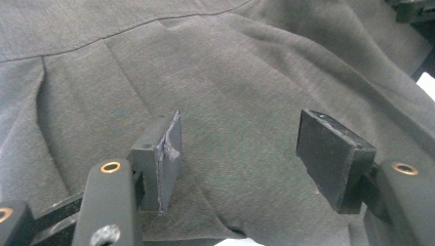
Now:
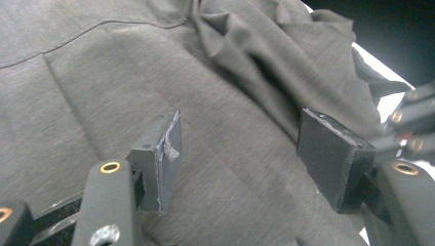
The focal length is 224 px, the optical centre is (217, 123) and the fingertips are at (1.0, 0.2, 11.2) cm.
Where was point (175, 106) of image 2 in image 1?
[228, 95]
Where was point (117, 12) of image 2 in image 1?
[170, 7]
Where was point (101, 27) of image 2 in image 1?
[157, 21]
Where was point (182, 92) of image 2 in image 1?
[233, 83]
